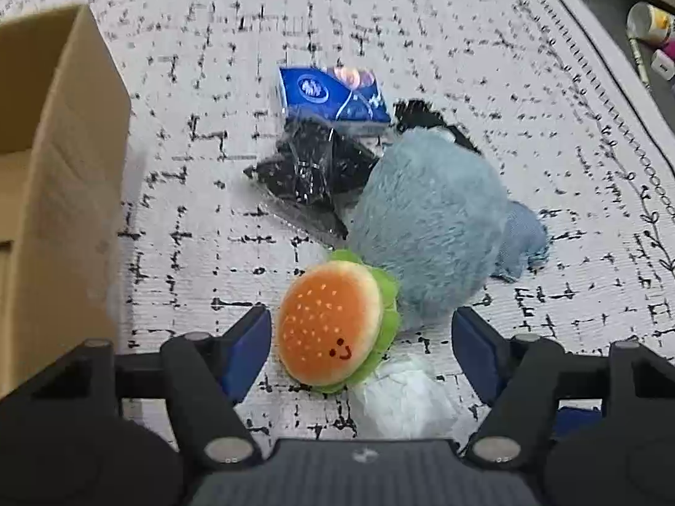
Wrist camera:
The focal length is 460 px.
With the burger plush located at (337, 319) as the destination, does the blue tissue pack travel closer to the camera or farther from the camera?
closer
Toward the cardboard box located at (2, 128): must the blue tissue pack shift left or right in the frame?
left
Is the cardboard box located at (2, 128) on the right-hand or left-hand side of the blue-grey plush located at (429, 216) in this picture?
left
The cardboard box located at (2, 128) is where the burger plush located at (337, 319) has to end up. Which way does it move, left or right?
left
